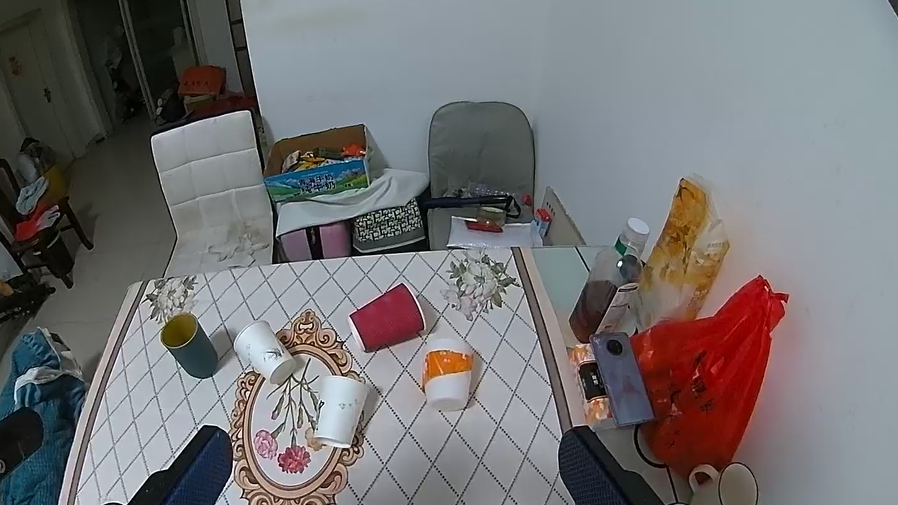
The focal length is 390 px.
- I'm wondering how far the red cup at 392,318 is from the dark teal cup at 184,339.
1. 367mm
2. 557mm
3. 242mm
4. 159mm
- 1
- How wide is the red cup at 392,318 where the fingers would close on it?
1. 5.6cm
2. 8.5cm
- 2
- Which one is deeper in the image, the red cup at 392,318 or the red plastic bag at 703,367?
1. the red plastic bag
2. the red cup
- 2
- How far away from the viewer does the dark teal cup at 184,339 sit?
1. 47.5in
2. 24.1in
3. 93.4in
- 2
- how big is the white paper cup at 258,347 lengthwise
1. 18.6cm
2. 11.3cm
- 2
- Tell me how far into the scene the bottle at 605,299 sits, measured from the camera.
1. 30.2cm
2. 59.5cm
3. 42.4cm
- 2
